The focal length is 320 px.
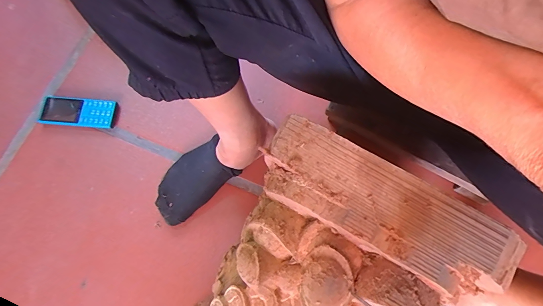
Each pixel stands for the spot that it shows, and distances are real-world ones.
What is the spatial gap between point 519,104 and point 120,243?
0.535 m

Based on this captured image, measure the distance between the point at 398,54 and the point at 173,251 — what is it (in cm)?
44.0

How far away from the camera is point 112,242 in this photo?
51.2cm

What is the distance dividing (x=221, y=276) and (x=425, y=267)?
0.602 ft

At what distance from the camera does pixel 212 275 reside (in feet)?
1.644

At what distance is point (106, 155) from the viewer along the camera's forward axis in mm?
553

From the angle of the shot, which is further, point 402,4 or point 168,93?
point 168,93

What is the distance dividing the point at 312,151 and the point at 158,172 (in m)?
0.369

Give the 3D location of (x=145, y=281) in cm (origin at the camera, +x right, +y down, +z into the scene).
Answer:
(-19.4, 19.8, 49.5)

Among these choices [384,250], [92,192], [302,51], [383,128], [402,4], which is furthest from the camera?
[92,192]

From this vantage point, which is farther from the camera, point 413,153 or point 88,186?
point 88,186

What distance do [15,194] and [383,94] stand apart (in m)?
0.590

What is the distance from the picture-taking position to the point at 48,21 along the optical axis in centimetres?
67.1

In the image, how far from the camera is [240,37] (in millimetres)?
239

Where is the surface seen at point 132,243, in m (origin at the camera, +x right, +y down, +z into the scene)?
(-0.222, 0.144, 0.510)

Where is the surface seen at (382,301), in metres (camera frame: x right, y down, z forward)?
(0.077, 0.104, 0.224)

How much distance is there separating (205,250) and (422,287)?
356 millimetres

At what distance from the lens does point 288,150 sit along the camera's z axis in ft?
0.830

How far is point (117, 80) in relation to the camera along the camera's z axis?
2.016ft

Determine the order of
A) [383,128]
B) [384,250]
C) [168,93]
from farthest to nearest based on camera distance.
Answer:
[383,128], [168,93], [384,250]

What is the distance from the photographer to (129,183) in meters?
0.539

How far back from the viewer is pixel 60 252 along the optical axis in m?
0.503

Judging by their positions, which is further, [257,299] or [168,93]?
[168,93]
